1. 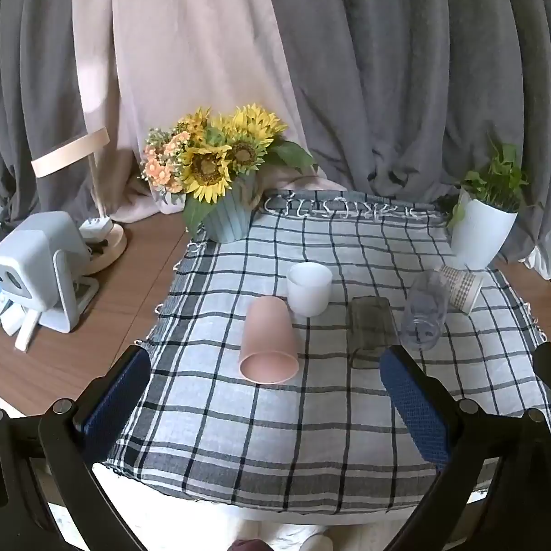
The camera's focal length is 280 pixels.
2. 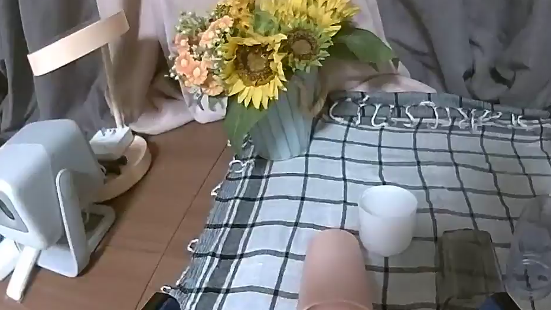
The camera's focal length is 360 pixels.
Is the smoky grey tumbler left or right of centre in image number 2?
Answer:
Right.
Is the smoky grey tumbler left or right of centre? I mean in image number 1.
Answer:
Right.
